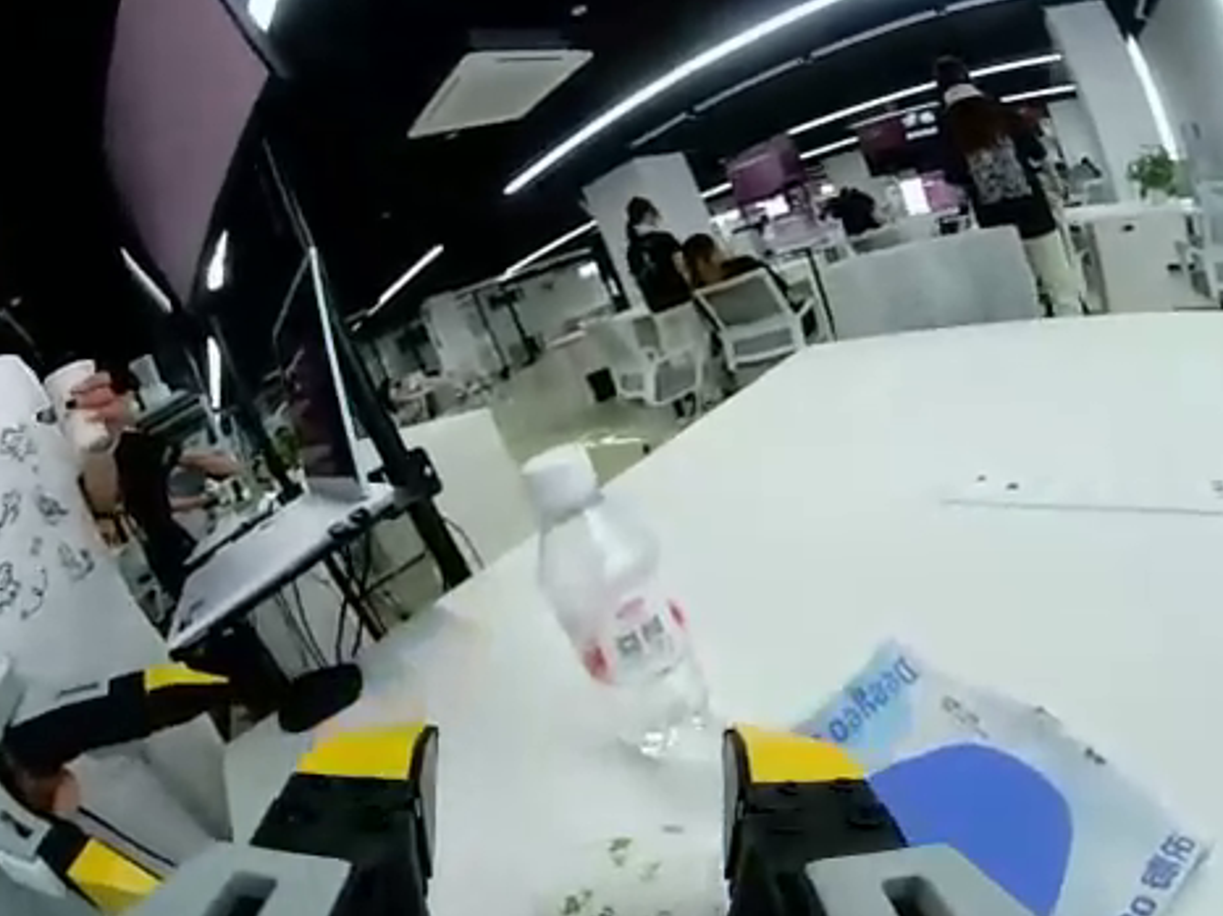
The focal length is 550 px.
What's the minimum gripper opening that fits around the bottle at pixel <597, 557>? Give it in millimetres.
About 51 mm.
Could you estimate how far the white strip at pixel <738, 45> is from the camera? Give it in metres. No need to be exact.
Estimated at 2.98 m.
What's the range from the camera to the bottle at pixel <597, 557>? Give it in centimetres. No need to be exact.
Estimated at 25 cm.
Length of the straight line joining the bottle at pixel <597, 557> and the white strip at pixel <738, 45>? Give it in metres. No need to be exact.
Around 4.45 m, point to point.
